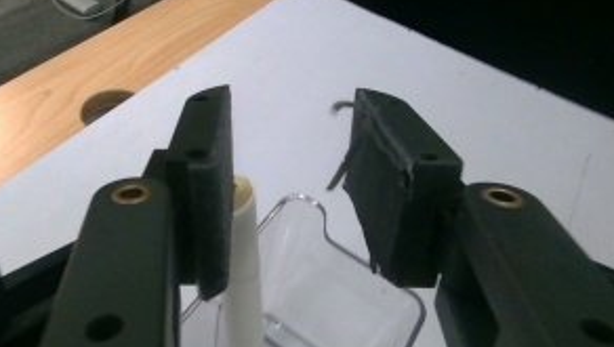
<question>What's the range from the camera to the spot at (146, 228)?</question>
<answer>0.068 m.</answer>
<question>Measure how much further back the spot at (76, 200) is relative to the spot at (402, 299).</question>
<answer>0.094 m.</answer>
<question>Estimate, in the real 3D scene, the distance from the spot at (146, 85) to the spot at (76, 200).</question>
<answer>0.136 m.</answer>
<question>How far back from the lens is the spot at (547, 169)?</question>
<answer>0.357 m.</answer>
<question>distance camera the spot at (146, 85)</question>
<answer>0.363 m.</answer>
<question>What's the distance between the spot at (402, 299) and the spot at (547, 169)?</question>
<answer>0.245 m.</answer>
